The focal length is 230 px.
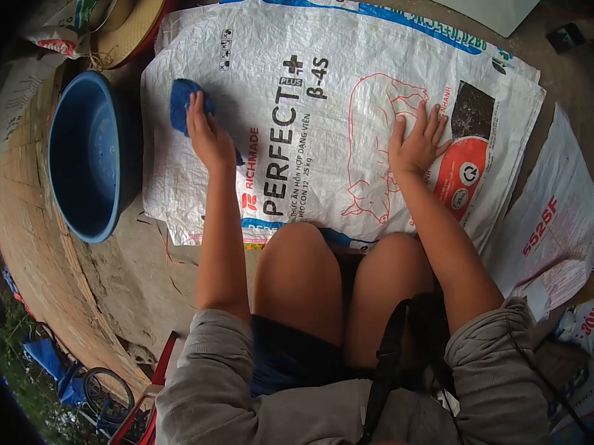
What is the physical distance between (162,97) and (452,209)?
2.109 feet

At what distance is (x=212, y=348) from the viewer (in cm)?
22.5

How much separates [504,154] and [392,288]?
0.389 m

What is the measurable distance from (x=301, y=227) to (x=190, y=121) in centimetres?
27.8

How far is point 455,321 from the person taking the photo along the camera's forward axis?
20.2cm

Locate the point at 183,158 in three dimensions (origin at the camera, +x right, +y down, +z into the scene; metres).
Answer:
(-0.241, -0.132, 0.425)

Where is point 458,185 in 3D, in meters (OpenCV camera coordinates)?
(0.325, -0.077, 0.378)

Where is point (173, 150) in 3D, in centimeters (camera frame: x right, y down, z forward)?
(-26.1, -14.8, 41.2)

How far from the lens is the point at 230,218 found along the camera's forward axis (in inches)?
13.83

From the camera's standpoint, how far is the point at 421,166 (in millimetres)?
368

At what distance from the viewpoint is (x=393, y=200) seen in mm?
419

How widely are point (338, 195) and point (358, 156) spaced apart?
0.085m

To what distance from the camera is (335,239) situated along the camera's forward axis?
1.563 ft

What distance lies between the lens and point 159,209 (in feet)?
1.471

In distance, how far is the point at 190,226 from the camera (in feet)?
1.554

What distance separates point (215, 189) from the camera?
0.347 m

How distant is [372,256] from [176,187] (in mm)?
423

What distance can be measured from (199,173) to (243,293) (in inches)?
10.23
